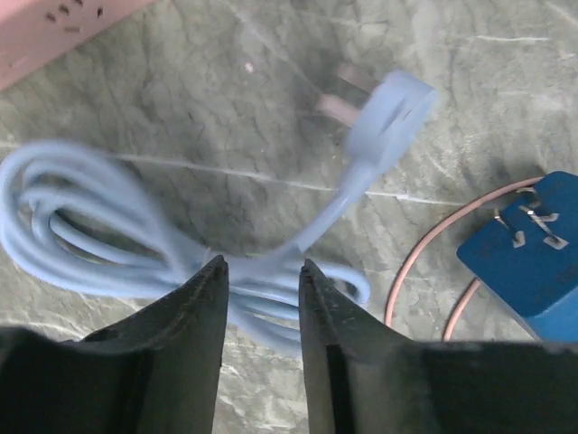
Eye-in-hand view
Q1. Is point (551, 337) nearer to the point the photo was taken from than point (72, 258)? Answer in JSON.
A1. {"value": true}

Q2. What depth does the camera see the light blue plug near (392, 103) at, in metres? Answer in JSON.
A2. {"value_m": 0.151}

Q3. What is the direct line distance between the light blue plug near (392, 103) and point (72, 258), in metres? Answer in JSON.
A3. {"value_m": 0.162}

Q4. How far from the camera would you say point (355, 214) is, in metres? Answer in JSON.
A4. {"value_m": 0.195}

Q5. Quick one: depth of point (353, 174), in metres? Answer in JSON.
A5. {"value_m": 0.183}

Q6. Tell me the distance between the camera and point (505, 260). Report lengths in metres. Answer in JSON.
A6. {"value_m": 0.165}

Q7. Point (273, 189) — depth, in metres? Answer in JSON.
A7. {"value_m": 0.192}

